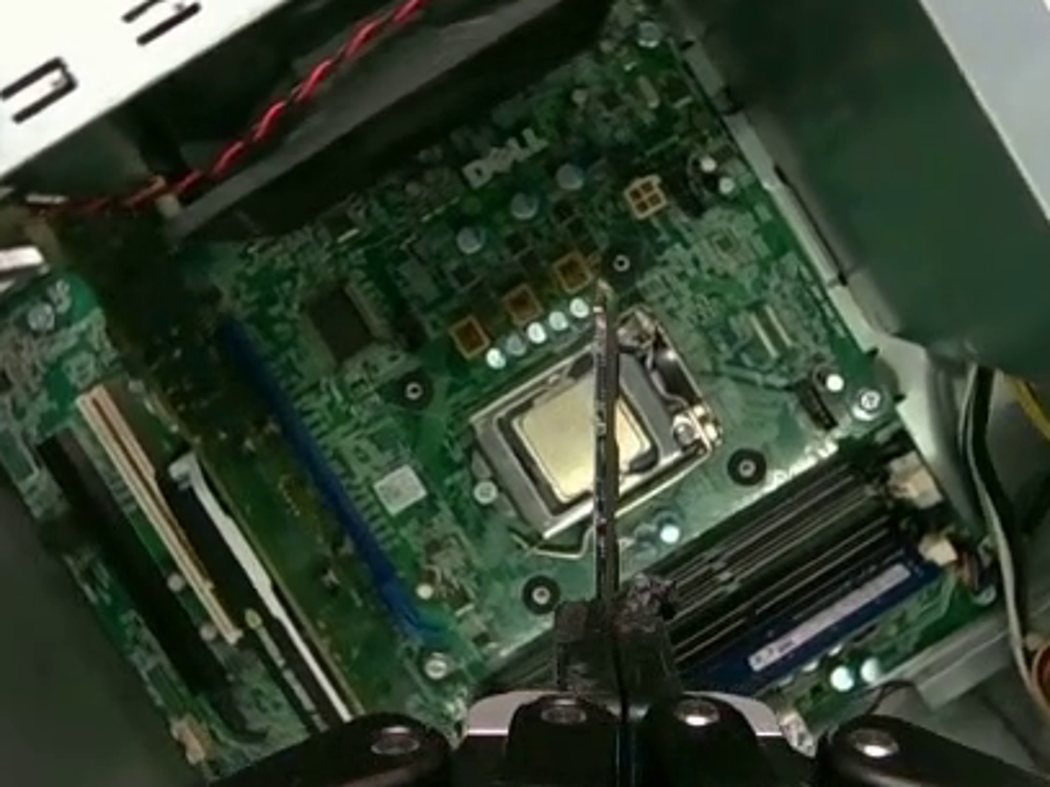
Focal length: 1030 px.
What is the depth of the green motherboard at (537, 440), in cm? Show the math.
Real span: about 24.7 cm
Edge pixels: (108, 629), (838, 308)
Span in the image = sqrt((838 - 108)^2 + (629 - 308)^2) = 797 px
Distance from the camera = focal length * real span / span in the image = 1030 * 24.7 / 797 = 31.9 cm
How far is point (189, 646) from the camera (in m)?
0.310
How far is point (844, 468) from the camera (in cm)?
31.7
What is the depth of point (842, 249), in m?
0.310
